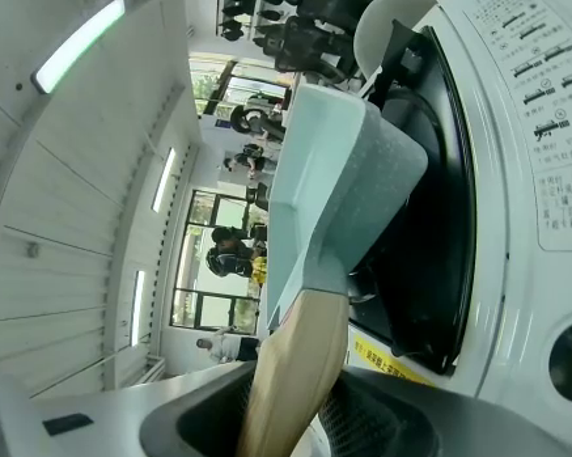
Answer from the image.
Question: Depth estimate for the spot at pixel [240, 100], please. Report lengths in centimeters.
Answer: 582.8 cm

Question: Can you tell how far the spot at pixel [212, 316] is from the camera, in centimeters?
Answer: 440.9 cm

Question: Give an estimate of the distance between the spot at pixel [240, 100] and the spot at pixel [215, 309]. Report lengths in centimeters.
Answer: 621.3 cm

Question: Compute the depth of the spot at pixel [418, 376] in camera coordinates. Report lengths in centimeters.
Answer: 7.3 cm

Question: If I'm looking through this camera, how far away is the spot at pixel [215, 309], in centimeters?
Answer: 446.0 cm

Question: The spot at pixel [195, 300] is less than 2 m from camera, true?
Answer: no

